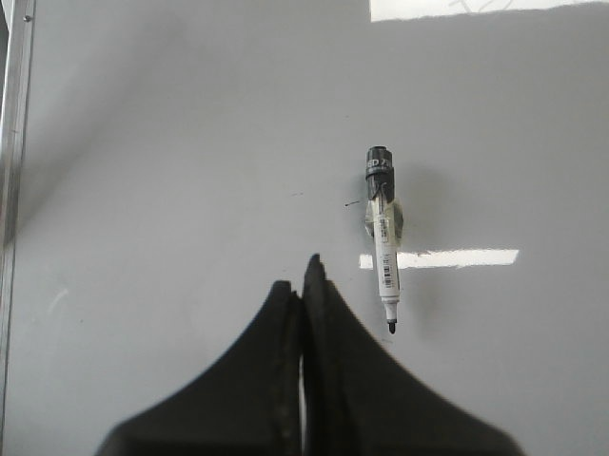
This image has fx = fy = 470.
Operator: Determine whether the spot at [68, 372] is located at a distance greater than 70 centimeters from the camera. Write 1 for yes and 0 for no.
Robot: 0
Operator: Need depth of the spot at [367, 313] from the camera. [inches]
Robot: That's 14.0 inches.
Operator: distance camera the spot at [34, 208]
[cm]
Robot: I'd say 38.8 centimeters.
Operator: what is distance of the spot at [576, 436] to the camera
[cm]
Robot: Somewhere near 32.7 centimeters.
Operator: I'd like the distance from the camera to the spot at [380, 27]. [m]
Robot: The spot at [380, 27] sits about 0.401 meters away.
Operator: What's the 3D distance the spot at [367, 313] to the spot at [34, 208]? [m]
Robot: Roughly 0.284 meters in a straight line.
